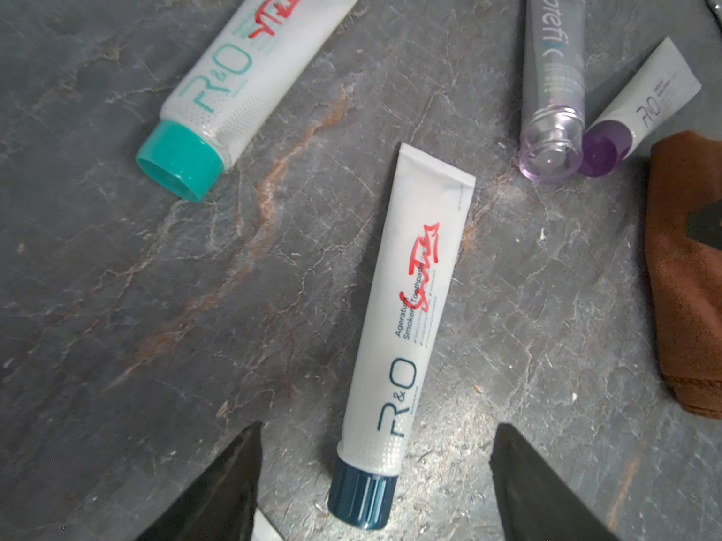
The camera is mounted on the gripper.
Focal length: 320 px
If I flick the white toothpaste tube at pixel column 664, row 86 sideways toward whichever left-or-right border of the image is farthest, does it go left or right?
left

Starting from the middle of the photo, should the arm slide right or left to avoid the white toothpaste tube?
left

